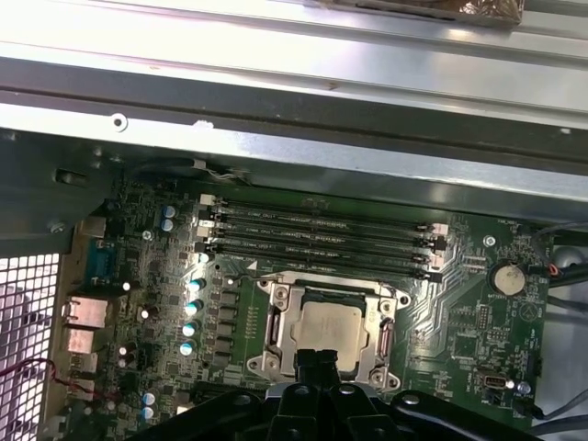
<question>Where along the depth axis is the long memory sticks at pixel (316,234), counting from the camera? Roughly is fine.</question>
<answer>0.24 meters</answer>
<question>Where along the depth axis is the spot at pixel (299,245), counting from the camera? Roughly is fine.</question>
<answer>0.24 meters</answer>
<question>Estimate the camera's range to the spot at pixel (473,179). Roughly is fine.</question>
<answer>0.10 meters</answer>
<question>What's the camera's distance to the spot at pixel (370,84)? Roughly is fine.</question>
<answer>0.27 meters</answer>
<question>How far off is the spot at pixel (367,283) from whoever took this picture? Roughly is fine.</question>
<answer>0.24 meters</answer>
